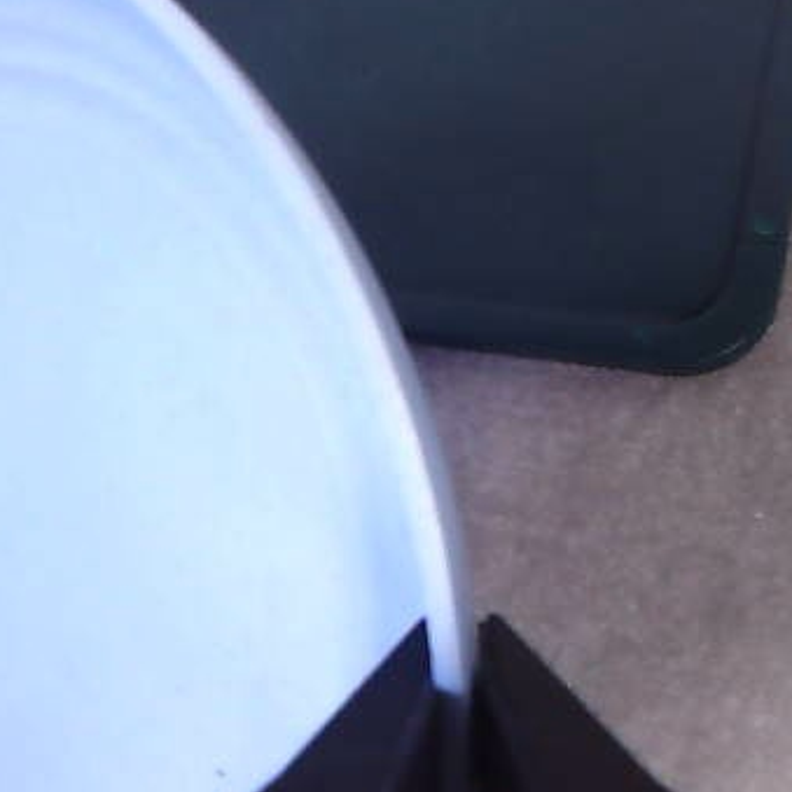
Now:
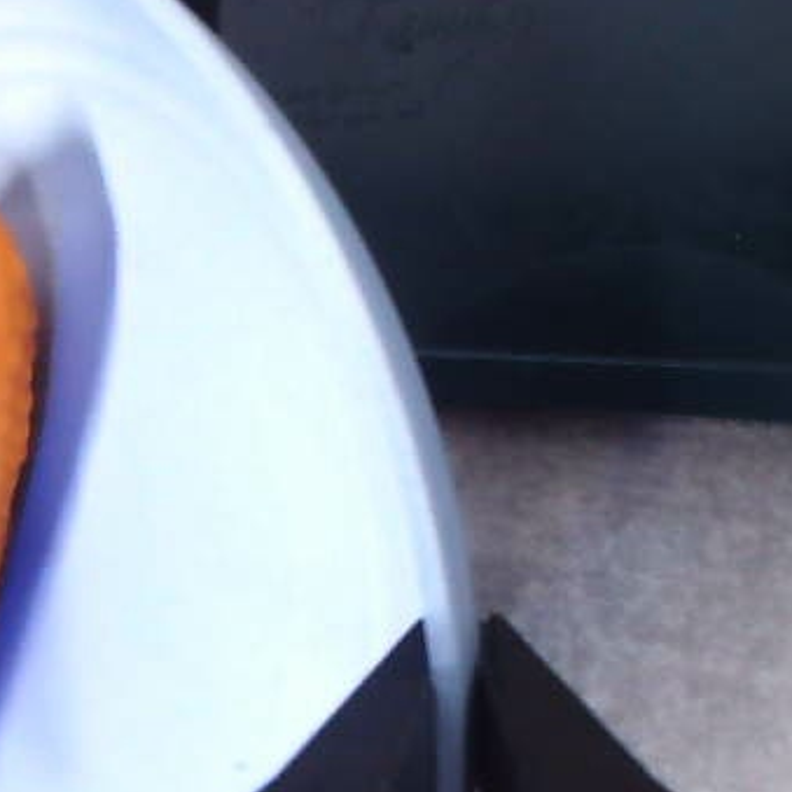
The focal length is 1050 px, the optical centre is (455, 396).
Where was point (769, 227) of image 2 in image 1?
[616, 232]
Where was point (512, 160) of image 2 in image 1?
[435, 162]
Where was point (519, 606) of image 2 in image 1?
hidden
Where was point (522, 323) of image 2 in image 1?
[425, 278]
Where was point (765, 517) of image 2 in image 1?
[586, 429]
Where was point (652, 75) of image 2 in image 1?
[548, 122]
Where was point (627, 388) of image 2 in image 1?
[501, 329]
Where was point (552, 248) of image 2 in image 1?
[456, 228]
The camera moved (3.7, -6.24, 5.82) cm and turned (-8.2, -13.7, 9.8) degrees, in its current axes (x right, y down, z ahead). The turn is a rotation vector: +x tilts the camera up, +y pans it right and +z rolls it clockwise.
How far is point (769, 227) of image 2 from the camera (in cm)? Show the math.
Match in image 1: (616, 232)
Lens distortion: small
Corrected for the turn = (616, 232) rotated by (8.2, 13.7, -9.8) degrees = (850, 6)
Disparity in y = 6 − 227 = -221 px
Pixels from centre = 6 − 396 = -390 px
Depth = (focal length × move down − pixels from centre × move ahead) ÷ disparity = (1050 × (-6.24) − (-390) × 5.82) ÷ (-221) = (-6552 − (-2269.8)) ÷ (-221) = -4282.2 ÷ (-221) = 19.4 cm
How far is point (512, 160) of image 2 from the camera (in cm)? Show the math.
Match in image 1: (435, 162)
Lens distortion: small
Corrected for the turn = (435, 162) rotated by (8.2, 13.7, -9.8) degrees = (638, -24)
Disparity in y = -24 − 160 = -184 px
Pixels from centre = -24 − 396 = -420 px
Depth = (focal length × move down − pixels from centre × move ahead) ÷ disparity = (1050 × (-6.24) − (-420) × 5.82) ÷ (-184) = (-6552 − (-2444.4)) ÷ (-184) = -4107.6 ÷ (-184) = 22.3 cm
